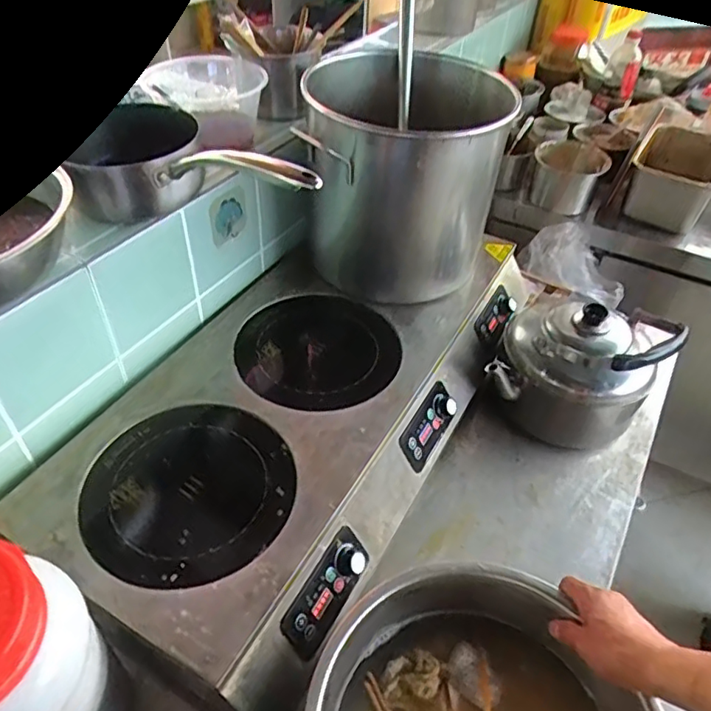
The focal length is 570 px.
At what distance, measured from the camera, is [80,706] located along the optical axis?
18.80 inches

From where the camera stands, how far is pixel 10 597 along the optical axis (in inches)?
17.36

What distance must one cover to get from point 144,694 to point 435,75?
0.935 m

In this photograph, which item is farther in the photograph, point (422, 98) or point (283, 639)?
point (422, 98)

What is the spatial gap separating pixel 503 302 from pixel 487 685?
61.9 centimetres

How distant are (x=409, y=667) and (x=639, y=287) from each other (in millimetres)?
981

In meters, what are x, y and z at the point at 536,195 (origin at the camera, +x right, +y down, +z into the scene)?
(0.467, -0.414, 1.479)

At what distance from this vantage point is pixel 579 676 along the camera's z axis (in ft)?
2.018

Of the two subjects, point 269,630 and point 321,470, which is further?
point 321,470

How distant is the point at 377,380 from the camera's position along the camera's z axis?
78.0 centimetres

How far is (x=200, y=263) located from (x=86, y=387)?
224mm

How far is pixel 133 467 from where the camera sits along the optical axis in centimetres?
67.0

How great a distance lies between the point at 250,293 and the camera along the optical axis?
2.930ft

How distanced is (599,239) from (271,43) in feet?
2.540

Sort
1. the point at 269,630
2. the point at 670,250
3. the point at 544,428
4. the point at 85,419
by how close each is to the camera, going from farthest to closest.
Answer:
the point at 670,250 > the point at 544,428 > the point at 85,419 > the point at 269,630

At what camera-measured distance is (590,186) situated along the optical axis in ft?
3.898

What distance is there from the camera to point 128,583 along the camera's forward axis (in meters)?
0.577

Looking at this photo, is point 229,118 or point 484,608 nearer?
point 484,608

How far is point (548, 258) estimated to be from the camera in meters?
1.223

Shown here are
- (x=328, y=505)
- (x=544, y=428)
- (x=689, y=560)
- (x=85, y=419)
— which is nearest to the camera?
(x=328, y=505)

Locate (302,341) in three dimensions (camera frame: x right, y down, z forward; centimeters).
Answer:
(-10.2, -2.6, 111.2)

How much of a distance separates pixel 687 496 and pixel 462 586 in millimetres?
1252

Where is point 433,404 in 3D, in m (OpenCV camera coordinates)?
(0.114, 0.072, 0.837)
